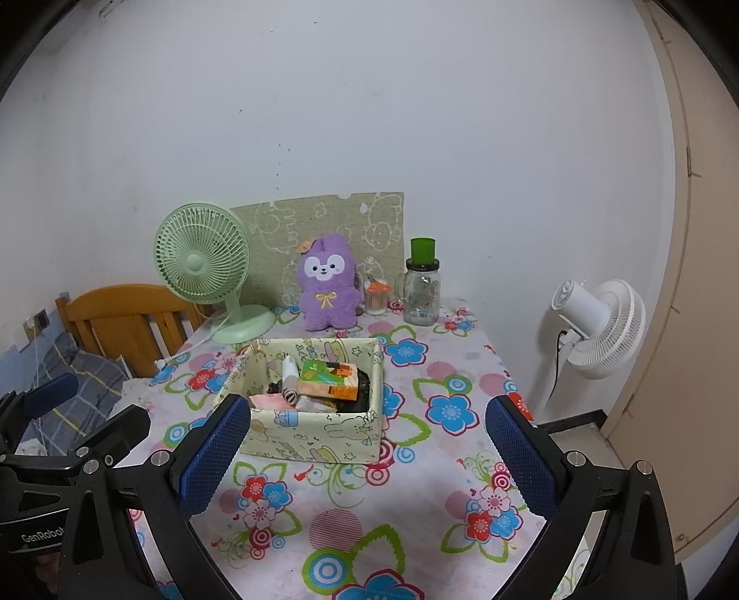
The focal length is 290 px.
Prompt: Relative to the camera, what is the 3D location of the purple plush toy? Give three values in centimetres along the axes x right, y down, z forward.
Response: (-8.2, -3.8, 61.0)

